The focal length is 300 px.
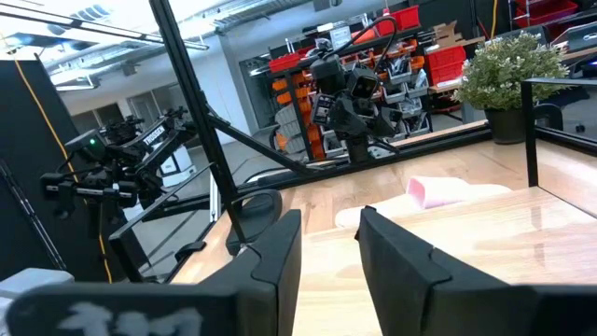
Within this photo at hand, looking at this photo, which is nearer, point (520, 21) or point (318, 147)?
point (318, 147)

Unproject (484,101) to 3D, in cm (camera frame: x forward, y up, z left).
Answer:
(59.9, 13.8, -36.9)

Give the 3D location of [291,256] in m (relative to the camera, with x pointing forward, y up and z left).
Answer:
(0.075, -0.021, 0.002)

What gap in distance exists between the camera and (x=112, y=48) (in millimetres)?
4241

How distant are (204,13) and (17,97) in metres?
3.350

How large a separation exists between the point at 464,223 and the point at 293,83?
244.6 cm

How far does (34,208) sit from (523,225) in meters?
2.281

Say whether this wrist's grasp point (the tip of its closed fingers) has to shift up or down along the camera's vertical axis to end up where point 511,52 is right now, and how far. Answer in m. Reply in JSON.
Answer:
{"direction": "up", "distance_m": 0.239}

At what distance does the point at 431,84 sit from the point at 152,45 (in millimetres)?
3850

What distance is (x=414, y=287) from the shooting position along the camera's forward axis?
65mm

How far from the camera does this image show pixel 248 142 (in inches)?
30.20

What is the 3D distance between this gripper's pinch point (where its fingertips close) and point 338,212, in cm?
47.4

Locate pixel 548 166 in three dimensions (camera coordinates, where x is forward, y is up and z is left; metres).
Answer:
(0.508, 0.006, -0.424)

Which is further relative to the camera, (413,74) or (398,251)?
(413,74)

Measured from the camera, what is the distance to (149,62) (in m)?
4.336

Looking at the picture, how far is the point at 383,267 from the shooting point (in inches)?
3.18

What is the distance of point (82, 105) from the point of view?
4321 mm

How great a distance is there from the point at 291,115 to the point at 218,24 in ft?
8.989

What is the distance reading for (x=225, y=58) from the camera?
4676 mm

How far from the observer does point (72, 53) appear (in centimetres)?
413.5

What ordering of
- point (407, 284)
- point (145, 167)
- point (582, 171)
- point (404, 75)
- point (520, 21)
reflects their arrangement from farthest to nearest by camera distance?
point (520, 21) → point (404, 75) → point (145, 167) → point (582, 171) → point (407, 284)

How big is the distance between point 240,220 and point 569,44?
2544 mm

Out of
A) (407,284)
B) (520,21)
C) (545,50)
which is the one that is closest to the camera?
(407,284)

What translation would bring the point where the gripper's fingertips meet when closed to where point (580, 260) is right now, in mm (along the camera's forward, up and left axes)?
(141, -57, -224)

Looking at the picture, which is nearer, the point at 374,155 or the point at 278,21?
the point at 374,155

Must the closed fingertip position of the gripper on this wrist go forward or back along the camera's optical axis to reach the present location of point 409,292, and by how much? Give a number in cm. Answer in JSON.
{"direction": "back", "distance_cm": 4.3}

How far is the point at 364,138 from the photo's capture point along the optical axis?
74.2cm
